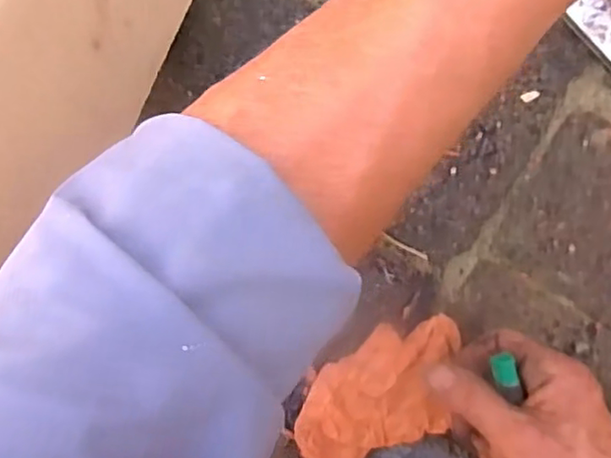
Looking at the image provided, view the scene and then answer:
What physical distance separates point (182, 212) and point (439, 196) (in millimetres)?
362

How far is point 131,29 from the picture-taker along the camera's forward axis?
343 mm

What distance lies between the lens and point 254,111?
5.97 inches

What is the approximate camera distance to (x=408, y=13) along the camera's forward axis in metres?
0.155

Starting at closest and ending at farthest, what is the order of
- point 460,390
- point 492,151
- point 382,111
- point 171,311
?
1. point 171,311
2. point 382,111
3. point 460,390
4. point 492,151

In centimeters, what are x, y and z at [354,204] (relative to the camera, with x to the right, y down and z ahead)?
(1.1, -0.6, 15.8)

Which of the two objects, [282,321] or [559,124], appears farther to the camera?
[559,124]

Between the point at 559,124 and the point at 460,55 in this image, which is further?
the point at 559,124

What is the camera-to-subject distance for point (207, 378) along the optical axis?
0.138 meters

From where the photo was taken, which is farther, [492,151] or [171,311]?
[492,151]

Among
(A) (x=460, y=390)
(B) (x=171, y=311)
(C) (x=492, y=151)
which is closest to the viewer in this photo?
(B) (x=171, y=311)

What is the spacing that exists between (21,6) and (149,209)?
0.214 m

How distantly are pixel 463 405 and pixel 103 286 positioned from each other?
1.010 ft

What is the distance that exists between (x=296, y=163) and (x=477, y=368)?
300 millimetres

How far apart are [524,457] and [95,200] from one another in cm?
30.5

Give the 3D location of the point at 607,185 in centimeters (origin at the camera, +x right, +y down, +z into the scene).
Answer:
(20.8, -3.2, 49.5)

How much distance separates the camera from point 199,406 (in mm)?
139

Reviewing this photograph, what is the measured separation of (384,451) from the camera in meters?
0.494

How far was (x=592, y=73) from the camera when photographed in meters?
0.482

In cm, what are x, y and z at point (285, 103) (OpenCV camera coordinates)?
(-0.6, -3.0, 15.2)

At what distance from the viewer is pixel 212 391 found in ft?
0.459

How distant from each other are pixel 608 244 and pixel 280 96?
41.4 centimetres

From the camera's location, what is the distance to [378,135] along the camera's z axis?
0.153m
